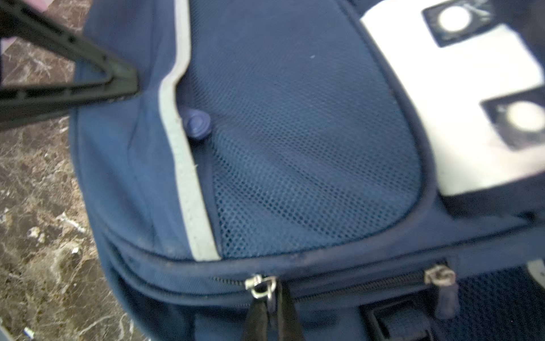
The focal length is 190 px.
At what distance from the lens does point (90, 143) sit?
0.099 meters

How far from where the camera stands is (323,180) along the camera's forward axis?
0.084m

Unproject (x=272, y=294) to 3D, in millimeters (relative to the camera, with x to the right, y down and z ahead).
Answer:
(0, 49, 80)

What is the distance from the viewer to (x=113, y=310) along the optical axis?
0.636 ft

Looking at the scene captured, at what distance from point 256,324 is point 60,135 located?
0.365m

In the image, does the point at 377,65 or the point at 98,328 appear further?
the point at 98,328

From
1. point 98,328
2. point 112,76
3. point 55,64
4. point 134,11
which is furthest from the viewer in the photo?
point 55,64

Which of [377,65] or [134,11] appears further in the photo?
[134,11]

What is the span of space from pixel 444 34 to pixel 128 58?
17.8 cm

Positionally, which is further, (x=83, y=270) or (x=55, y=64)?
(x=55, y=64)

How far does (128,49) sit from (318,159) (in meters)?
0.132

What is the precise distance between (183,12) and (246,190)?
12.0cm

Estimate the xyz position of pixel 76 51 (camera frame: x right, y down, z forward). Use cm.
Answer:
(-9.7, -5.5, 9.4)

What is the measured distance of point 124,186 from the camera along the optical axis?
91 mm

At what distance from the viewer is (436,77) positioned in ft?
0.317

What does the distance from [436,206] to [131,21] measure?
7.85 inches

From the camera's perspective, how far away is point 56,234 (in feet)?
0.731

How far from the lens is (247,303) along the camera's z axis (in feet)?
0.284

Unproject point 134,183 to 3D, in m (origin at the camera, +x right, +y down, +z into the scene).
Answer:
(-0.065, 0.006, 0.089)

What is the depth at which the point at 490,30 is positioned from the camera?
97 mm

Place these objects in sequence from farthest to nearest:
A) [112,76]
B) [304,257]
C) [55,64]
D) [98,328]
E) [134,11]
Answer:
[55,64] > [98,328] > [134,11] > [112,76] > [304,257]

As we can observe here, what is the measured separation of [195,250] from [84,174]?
2.73 inches

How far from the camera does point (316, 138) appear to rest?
9.0 centimetres
